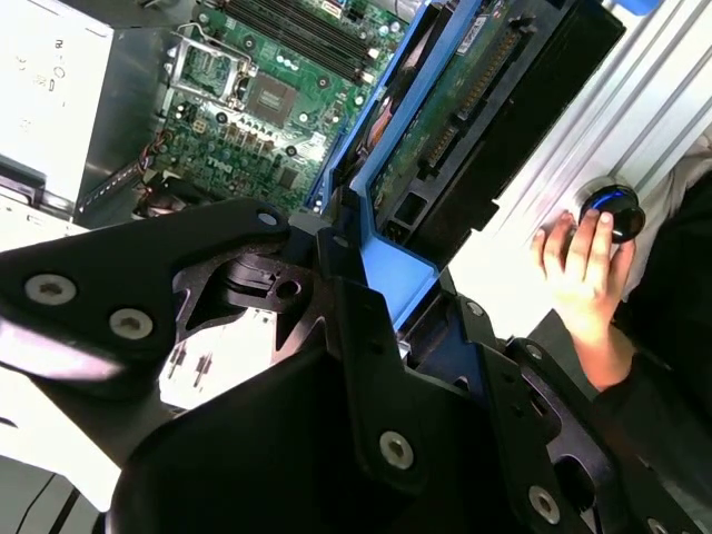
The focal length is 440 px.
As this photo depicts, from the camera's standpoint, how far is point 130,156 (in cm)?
40.3

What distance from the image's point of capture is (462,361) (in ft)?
0.356

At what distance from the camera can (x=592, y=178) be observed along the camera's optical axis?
499mm

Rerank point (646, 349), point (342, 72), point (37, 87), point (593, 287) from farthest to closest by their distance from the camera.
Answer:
point (646, 349)
point (593, 287)
point (342, 72)
point (37, 87)

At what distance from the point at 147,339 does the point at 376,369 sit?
0.126 ft

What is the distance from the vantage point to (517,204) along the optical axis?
0.511 m

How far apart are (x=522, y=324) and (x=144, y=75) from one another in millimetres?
521

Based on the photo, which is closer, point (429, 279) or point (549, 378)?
point (549, 378)

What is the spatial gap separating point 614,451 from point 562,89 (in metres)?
0.087

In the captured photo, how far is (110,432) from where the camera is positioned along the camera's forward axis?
0.062 metres

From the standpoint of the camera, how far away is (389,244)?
131 mm

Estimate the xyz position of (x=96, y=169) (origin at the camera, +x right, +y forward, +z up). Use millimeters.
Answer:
(-199, 336, 73)

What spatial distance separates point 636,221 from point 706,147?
0.427 metres

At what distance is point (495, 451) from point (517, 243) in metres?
0.495

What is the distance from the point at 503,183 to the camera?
12.5cm

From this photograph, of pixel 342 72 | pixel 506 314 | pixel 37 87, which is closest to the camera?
pixel 37 87

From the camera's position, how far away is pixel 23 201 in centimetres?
30.9

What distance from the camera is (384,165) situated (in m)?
0.159

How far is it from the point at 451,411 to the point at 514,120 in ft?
0.252

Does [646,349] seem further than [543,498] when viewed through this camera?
Yes

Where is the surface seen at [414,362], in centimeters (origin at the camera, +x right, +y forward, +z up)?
(1.8, 13.2, -2.9)

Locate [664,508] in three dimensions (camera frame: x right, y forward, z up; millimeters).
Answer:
(61, 86, -48)

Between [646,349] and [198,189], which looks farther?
[646,349]
